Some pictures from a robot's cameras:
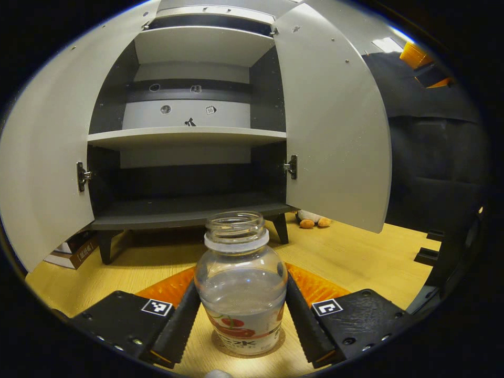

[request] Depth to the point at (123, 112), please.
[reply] Around 391 millimeters.
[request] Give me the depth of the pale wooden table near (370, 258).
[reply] Around 322 millimeters.
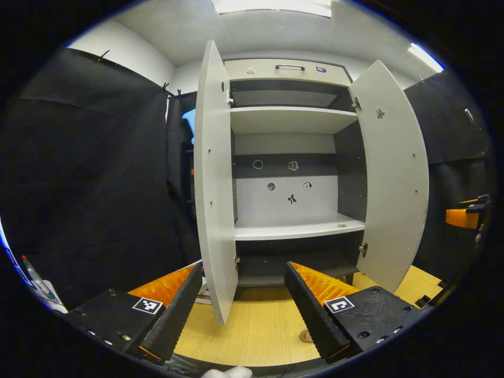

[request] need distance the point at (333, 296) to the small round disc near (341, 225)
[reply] Around 503 millimeters.
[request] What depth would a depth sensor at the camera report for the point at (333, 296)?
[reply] Around 81 millimeters.
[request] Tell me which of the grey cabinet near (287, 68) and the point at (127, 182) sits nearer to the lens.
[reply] The grey cabinet near (287, 68).
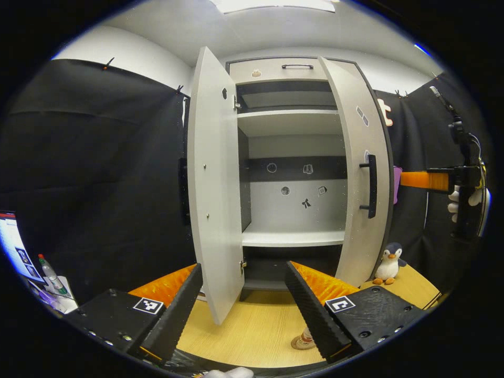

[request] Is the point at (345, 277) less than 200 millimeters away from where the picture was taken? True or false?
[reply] False.
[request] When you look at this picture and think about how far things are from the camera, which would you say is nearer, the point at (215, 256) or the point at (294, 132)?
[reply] The point at (215, 256).
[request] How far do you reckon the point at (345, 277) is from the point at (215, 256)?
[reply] Around 373 millimeters.
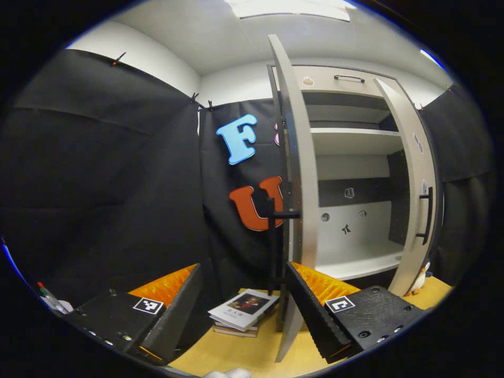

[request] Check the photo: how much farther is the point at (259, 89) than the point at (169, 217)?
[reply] Around 593 millimeters.
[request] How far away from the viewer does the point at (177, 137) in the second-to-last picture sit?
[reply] Around 1018 millimeters.
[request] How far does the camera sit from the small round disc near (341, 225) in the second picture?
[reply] Around 508 millimeters.
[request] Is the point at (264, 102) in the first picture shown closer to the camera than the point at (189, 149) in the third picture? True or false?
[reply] False.
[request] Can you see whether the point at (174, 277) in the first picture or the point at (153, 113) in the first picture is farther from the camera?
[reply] The point at (153, 113) in the first picture.
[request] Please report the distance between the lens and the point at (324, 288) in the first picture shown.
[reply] Around 89 millimeters.
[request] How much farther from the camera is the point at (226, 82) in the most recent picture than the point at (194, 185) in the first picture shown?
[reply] 904 millimeters.
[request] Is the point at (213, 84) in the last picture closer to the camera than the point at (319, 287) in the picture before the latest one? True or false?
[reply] False.
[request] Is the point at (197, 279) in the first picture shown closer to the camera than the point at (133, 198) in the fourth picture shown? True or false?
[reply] True.
